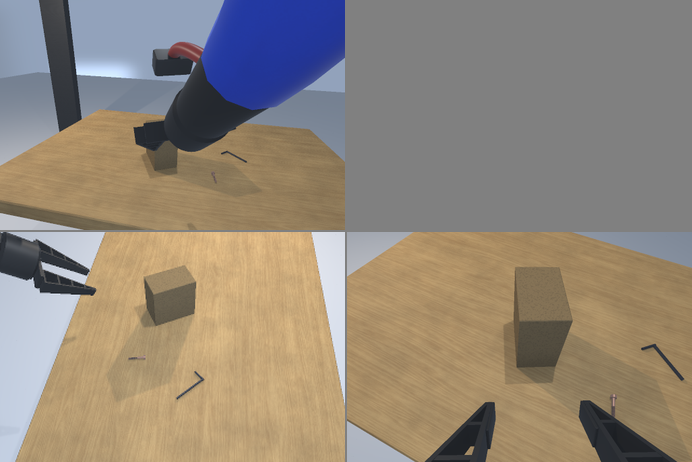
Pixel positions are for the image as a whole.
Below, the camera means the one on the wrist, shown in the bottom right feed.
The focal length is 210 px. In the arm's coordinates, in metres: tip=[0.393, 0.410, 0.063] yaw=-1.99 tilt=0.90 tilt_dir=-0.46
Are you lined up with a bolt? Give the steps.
Bolt: pixel (613, 399)
Where the gripper would land if it went straight down: (525, 444)
Gap right in the picture ~ 0.111 m
Gap up in the picture ~ 0.053 m
Picture right, in the arm's axes = (cos(yaw), sin(yaw)) = (cos(-1.99), sin(-1.99)) = (-0.407, -0.913)
Picture up, in the arm's axes = (-sin(yaw), cos(yaw)) = (0.913, -0.407)
Move = gap right * picture right + gap up * picture up = 0.111 * (-0.407, -0.913) + 0.053 * (0.913, -0.407) = (0.003, -0.123) m
Goal = tip + move = (0.393, 0.410) + (0.003, -0.123) = (0.396, 0.287) m
Length of the move = sqrt(0.003**2 + (-0.123)**2) = 0.123 m
Lined up (within 0.02 m)? 0.123 >= 0.02, so no
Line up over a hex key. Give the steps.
Hex key: pixel (665, 359)
Where the gripper would land if it went straight down: (525, 444)
Gap right in the picture ~ 0.203 m
Gap up in the picture ~ 0.115 m
Picture right, in the arm's axes = (cos(yaw), sin(yaw)) = (cos(-1.99), sin(-1.99)) = (-0.407, -0.913)
Picture up, in the arm's axes = (-sin(yaw), cos(yaw)) = (0.913, -0.407)
Move = gap right * picture right + gap up * picture up = 0.203 * (-0.407, -0.913) + 0.115 * (0.913, -0.407) = (0.022, -0.232) m
Goal = tip + move = (0.393, 0.410) + (0.022, -0.232) = (0.415, 0.178) m
Length of the move = sqrt(0.022**2 + (-0.232)**2) = 0.233 m
Lined up already (within 0.02 m)? 0.233 >= 0.02, so no
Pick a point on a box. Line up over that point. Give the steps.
Box: pixel (540, 316)
Where the gripper would land if it went straight down: (525, 444)
Gap right in the picture ~ 0.012 m
Gap up in the picture ~ 0.106 m
Picture right, in the arm's axes = (cos(yaw), sin(yaw)) = (cos(-1.99), sin(-1.99)) = (-0.407, -0.913)
Picture up, in the arm's axes = (-sin(yaw), cos(yaw)) = (0.913, -0.407)
Move = gap right * picture right + gap up * picture up = 0.012 * (-0.407, -0.913) + 0.106 * (0.913, -0.407) = (0.092, -0.054) m
Goal = tip + move = (0.393, 0.410) + (0.092, -0.054) = (0.485, 0.356) m
Length of the move = sqrt(0.092**2 + (-0.054)**2) = 0.107 m
Lined up already (within 0.02 m)? 0.107 >= 0.02, so no
